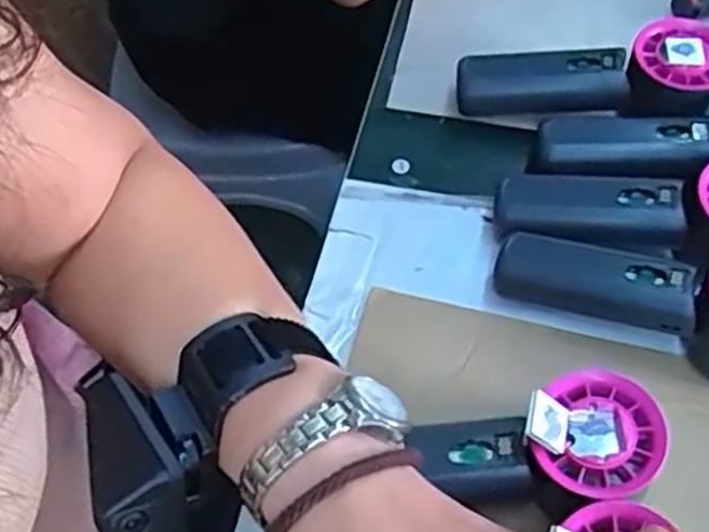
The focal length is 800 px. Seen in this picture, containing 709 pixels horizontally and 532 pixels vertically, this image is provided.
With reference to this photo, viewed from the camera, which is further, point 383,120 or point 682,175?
point 383,120

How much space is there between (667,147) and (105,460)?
13.02 inches

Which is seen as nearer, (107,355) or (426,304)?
(107,355)

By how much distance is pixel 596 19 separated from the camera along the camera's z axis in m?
0.554

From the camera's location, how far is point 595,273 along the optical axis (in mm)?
398

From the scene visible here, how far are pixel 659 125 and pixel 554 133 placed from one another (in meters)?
0.060

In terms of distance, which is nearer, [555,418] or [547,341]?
[555,418]

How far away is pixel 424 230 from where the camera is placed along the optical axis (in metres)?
0.458

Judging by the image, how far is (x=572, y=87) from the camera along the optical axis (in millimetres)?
473

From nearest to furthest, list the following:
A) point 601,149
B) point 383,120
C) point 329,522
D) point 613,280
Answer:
1. point 329,522
2. point 613,280
3. point 601,149
4. point 383,120

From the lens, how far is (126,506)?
267mm

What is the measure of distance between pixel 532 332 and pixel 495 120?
0.493ft

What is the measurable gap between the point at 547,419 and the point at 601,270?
103mm

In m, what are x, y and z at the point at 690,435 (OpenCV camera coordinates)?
(0.169, 0.085, 0.390)

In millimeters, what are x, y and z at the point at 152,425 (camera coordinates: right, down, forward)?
(-71, 57, 290)

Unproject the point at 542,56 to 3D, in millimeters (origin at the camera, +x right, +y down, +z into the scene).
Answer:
(115, -129, 485)

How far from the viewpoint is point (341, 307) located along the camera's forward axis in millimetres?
429

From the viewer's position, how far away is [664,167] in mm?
422

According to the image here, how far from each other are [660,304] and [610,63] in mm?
162

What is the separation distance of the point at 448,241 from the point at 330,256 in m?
0.067

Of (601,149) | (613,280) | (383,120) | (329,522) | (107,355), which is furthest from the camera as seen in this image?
(383,120)

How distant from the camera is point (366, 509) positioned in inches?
9.98

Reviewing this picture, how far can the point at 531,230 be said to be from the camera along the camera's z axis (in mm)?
421
